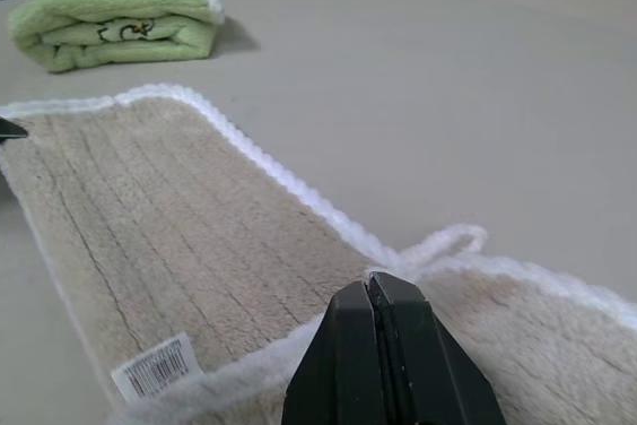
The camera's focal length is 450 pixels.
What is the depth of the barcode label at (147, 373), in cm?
10.8
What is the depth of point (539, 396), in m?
0.086
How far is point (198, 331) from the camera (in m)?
0.122
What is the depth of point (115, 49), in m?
0.366
